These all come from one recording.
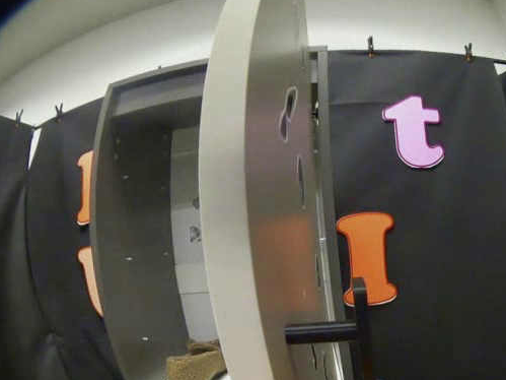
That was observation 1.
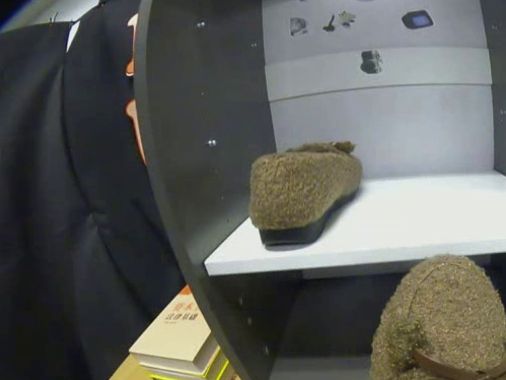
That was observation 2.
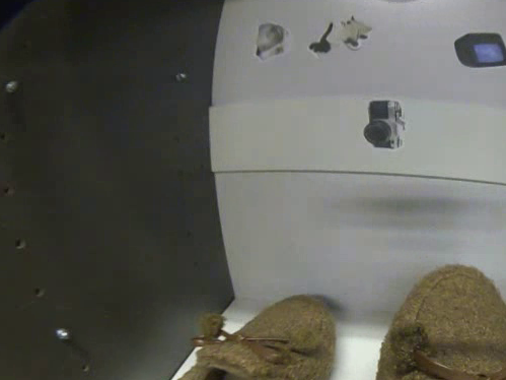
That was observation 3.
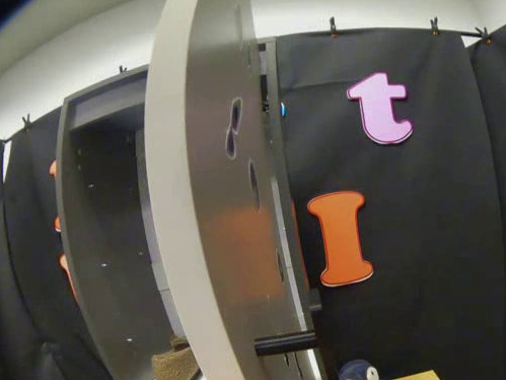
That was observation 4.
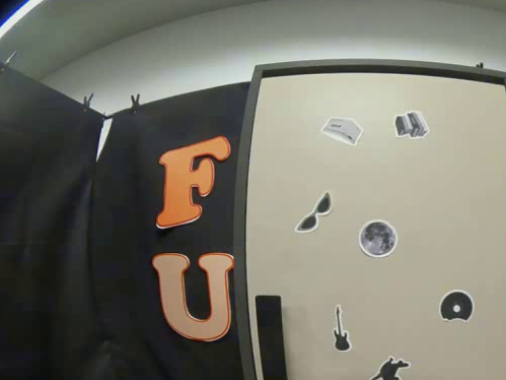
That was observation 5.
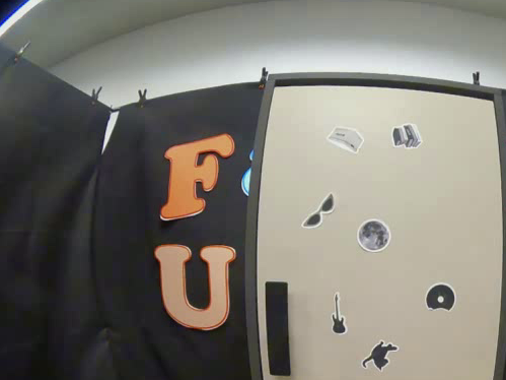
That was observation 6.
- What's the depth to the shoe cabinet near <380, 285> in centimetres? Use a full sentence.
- The shoe cabinet near <380, 285> appears at a camera distance of 39.7 centimeters.
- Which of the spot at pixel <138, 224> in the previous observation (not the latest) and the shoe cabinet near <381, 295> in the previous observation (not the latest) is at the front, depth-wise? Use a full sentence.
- Comparing the spot at pixel <138, 224> in the previous observation (not the latest) and the shoe cabinet near <381, 295> in the previous observation (not the latest), the smaller distance from the camera belongs to the shoe cabinet near <381, 295> in the previous observation (not the latest).
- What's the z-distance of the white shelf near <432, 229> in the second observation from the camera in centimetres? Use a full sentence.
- The image puts the white shelf near <432, 229> in the second observation at a depth of 24.3 centimeters.
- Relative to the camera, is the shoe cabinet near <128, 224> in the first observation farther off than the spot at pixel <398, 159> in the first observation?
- No
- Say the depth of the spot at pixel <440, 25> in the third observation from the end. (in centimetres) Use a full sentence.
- Relative to the camera, the spot at pixel <440, 25> in the third observation from the end sits at a depth of 95.7 centimeters.
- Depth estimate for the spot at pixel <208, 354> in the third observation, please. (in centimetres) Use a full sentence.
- The camera is separated from the spot at pixel <208, 354> in the third observation by 17.2 centimeters.
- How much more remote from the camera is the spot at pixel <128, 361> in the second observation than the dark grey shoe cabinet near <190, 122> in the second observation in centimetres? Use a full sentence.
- The camera's distance to the spot at pixel <128, 361> in the second observation is greater than its distance to the dark grey shoe cabinet near <190, 122> in the second observation by 32.7 centimeters.
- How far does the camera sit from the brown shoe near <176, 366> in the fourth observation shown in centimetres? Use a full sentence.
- The z-distance from the camera to the brown shoe near <176, 366> in the fourth observation shown is 47.0 centimeters.
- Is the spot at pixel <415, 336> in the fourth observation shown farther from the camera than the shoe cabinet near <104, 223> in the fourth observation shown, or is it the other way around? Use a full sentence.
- Ranking the spot at pixel <415, 336> in the fourth observation shown and the shoe cabinet near <104, 223> in the fourth observation shown by depth, the farther comes out as the spot at pixel <415, 336> in the fourth observation shown.
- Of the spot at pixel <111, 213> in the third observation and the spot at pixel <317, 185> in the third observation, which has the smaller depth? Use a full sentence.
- Out of the spot at pixel <111, 213> in the third observation and the spot at pixel <317, 185> in the third observation, closest to the camera is the spot at pixel <111, 213> in the third observation.
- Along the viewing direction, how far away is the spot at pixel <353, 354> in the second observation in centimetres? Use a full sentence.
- The spot at pixel <353, 354> in the second observation is at a depth of 34.0 centimeters.
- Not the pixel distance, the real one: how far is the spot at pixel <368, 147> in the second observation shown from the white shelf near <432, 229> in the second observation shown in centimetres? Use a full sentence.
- Measured in 3D, the distance from the spot at pixel <368, 147> in the second observation shown to the white shelf near <432, 229> in the second observation shown is 26.5 centimeters.
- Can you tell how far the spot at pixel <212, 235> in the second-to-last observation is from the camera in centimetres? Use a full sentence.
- The camera is separated from the spot at pixel <212, 235> in the second-to-last observation by 109.4 centimeters.
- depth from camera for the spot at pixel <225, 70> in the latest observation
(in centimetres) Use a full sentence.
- Seen from the camera, the spot at pixel <225, 70> in the latest observation lies at a depth of 141.5 centimeters.
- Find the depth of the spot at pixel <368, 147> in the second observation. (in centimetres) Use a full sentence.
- The estimated depth of the spot at pixel <368, 147> in the second observation from the camera is 48.3 centimeters.
